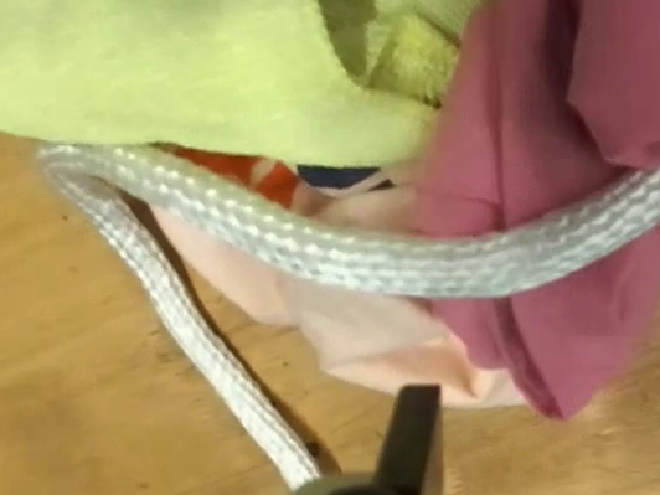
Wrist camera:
* **closer: pixel <627, 192> or pixel <236, 386>:** pixel <627, 192>
* **pixel <623, 1> distance from viewpoint (inches):** 7
* **pixel <161, 397> depth (inches):** 15
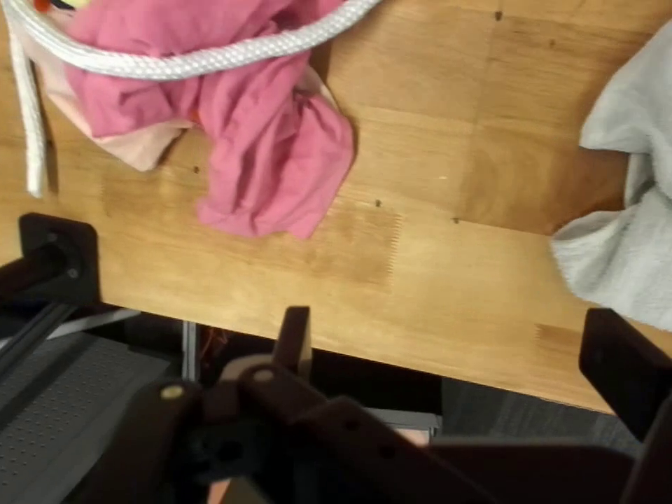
* **closer: pixel <311, 473> or pixel <371, 309>:** pixel <311, 473>
* **pixel <468, 288> distance from viewpoint (inches):** 17
* **pixel <380, 416> depth (inches):** 38
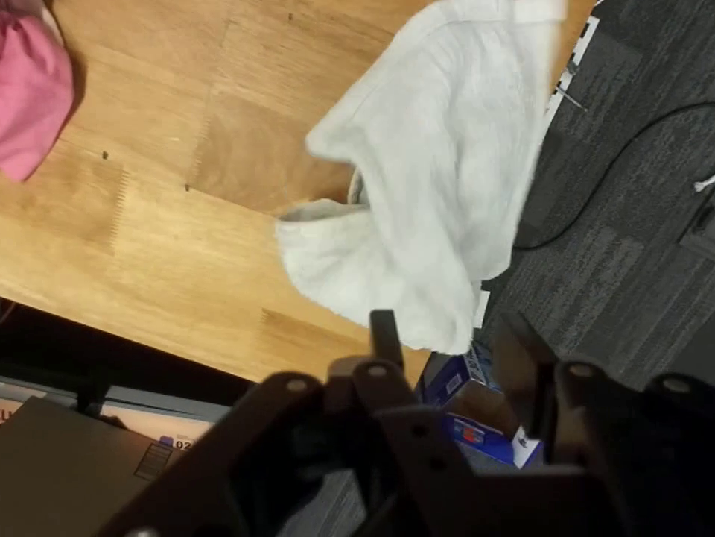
* **closer: pixel <351, 104> or pixel <634, 135>:** pixel <351, 104>
* **pixel <392, 189> distance from viewpoint (inches):** 14
* **pixel <161, 149> depth (inches):** 16
